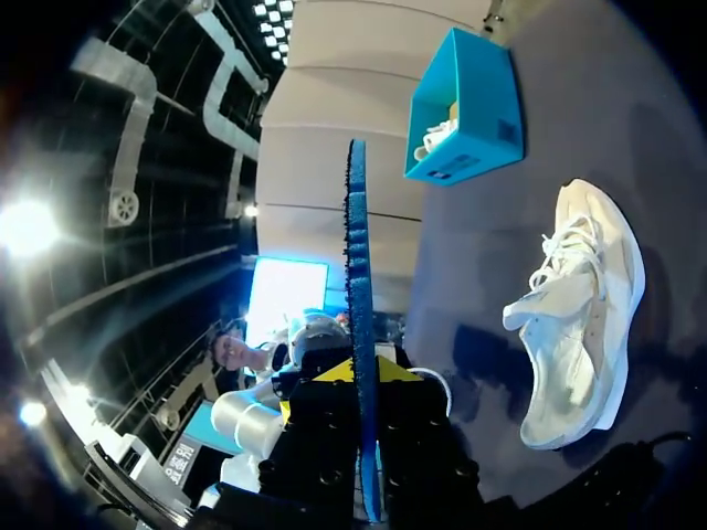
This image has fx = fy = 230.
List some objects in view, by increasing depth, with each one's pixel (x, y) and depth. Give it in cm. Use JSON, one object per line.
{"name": "blue box", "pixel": [491, 125], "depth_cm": 29.5}
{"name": "small white object", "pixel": [436, 135], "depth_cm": 46.1}
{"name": "bright display screen", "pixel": [281, 290], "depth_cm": 187.0}

